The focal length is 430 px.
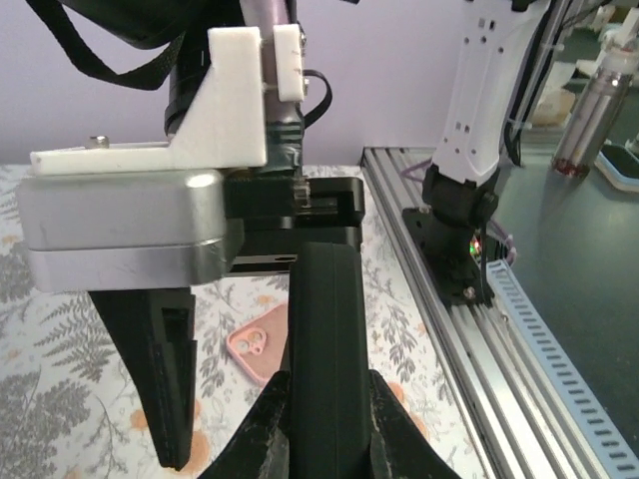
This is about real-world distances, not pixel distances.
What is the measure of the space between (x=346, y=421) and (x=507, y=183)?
0.81 meters

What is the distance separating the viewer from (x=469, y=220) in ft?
1.75

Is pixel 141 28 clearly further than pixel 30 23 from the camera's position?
No

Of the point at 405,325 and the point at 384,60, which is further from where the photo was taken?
the point at 384,60

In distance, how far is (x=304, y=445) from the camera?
6.8 cm

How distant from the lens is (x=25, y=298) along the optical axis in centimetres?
49.5

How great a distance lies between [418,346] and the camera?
1.620 ft

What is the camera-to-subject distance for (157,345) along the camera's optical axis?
5.98 inches

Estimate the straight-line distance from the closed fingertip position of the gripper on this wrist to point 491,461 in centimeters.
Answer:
38.4

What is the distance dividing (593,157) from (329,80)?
516mm

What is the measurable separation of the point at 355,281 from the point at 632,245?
0.77 m

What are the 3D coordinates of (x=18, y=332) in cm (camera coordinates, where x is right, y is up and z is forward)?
(-32.4, -10.0, 45.8)

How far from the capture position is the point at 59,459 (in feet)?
1.20

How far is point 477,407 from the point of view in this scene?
0.44 m

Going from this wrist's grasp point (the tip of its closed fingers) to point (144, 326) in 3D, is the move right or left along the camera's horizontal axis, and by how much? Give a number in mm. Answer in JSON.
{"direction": "left", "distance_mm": 61}

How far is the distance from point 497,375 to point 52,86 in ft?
2.53

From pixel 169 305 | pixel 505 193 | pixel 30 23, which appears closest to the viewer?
pixel 169 305

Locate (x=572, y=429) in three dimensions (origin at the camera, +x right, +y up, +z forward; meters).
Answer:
(0.250, -0.188, 0.424)

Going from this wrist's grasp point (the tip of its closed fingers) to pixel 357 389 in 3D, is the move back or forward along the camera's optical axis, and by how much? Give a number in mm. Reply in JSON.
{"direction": "back", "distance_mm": 23}

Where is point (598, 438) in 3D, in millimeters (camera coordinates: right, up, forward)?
(272, -194, 419)

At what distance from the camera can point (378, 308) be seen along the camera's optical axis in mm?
534

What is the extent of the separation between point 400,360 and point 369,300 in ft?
0.30

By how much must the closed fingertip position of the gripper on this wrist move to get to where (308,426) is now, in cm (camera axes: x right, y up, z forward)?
(-0.3, 0.5, -2.7)

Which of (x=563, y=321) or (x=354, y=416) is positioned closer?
(x=354, y=416)

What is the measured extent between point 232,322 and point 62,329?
0.599 ft

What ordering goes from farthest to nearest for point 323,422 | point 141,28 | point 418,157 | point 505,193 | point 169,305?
point 418,157
point 505,193
point 169,305
point 141,28
point 323,422

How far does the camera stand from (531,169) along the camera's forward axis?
2.768 ft
